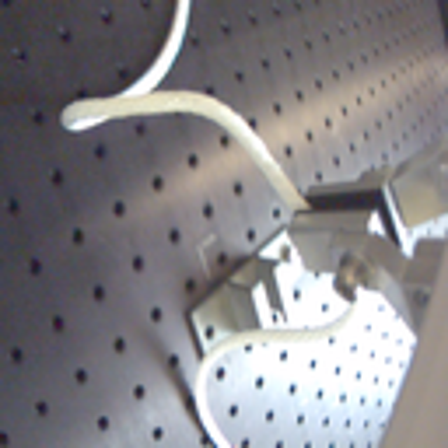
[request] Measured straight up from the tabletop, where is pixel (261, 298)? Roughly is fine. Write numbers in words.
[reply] One inch.
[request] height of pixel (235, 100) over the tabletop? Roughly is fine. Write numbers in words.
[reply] Zero inches.
